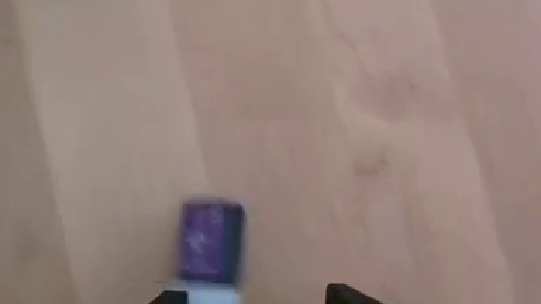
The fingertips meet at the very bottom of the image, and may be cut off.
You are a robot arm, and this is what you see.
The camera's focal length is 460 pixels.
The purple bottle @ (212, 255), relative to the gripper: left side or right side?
left

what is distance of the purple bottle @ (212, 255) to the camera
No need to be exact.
13cm

